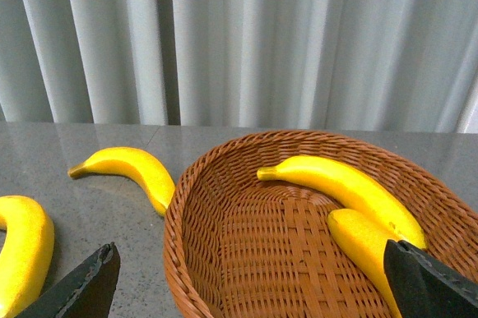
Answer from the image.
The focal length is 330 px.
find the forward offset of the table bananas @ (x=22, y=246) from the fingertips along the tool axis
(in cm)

14 cm.

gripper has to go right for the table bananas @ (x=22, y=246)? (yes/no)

No.

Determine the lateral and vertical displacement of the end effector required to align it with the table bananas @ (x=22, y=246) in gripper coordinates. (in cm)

Left 17 cm, then down 12 cm.

